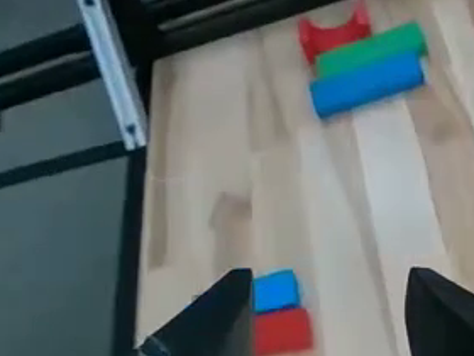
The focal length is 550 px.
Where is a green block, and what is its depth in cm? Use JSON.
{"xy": [403, 38], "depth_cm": 45.4}
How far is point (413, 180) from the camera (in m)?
0.40
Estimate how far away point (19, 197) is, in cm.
176.3
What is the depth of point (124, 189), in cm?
48.6
